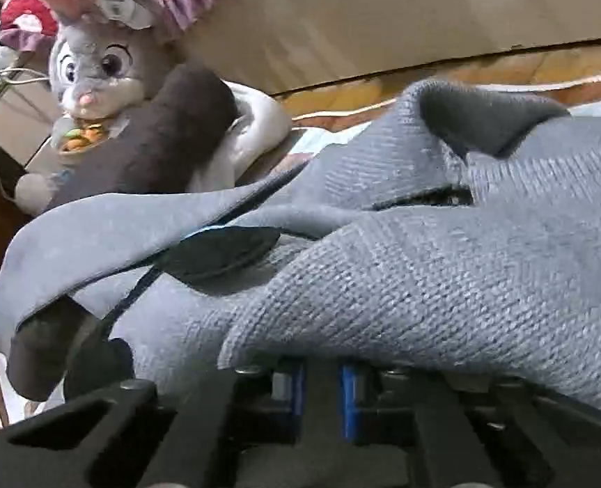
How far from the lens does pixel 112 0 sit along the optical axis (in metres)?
0.642

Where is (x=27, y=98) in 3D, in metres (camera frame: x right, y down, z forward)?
(-0.553, -0.290, 0.920)

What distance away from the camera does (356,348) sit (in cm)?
10.3

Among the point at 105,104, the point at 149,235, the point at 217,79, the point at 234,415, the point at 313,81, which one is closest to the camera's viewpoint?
the point at 234,415

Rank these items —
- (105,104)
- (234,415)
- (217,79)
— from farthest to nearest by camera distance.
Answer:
(105,104) > (217,79) > (234,415)

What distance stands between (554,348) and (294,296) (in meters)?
0.053

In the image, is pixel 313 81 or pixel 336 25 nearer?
pixel 336 25

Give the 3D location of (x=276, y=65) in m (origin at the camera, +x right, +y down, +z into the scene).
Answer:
(-0.031, -0.226, 0.632)

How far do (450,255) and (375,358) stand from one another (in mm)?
26

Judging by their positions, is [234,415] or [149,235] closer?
[234,415]

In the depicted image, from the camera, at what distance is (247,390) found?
0.096 meters

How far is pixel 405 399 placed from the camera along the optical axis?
0.296 ft

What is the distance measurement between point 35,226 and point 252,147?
0.765ft

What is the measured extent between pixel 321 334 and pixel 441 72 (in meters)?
0.365

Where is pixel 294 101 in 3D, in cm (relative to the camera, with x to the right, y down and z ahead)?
(-0.8, -17.5, 62.8)

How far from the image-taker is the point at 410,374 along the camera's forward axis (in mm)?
100

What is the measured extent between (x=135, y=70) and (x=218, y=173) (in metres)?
0.377

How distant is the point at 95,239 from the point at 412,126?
31.2cm

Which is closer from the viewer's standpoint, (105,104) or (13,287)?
(13,287)

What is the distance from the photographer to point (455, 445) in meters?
0.069

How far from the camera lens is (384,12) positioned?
413 millimetres

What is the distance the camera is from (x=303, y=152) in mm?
499

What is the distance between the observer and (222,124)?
0.500 metres
